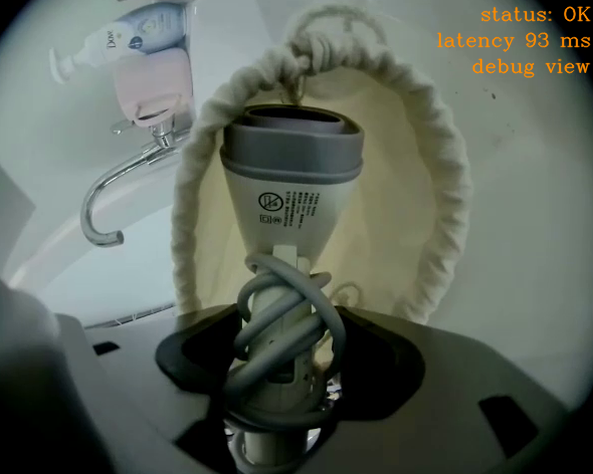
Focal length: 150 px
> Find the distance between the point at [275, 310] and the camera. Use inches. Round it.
3 inches
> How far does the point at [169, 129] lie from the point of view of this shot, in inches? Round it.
7 inches
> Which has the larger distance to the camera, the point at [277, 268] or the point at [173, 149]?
the point at [173, 149]
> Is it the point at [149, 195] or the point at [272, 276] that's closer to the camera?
the point at [272, 276]
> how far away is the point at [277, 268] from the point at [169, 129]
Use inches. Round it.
11 inches
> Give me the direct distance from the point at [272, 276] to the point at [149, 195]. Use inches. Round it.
24 inches
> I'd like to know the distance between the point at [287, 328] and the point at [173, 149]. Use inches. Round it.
13 inches
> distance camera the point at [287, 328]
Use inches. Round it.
3 inches
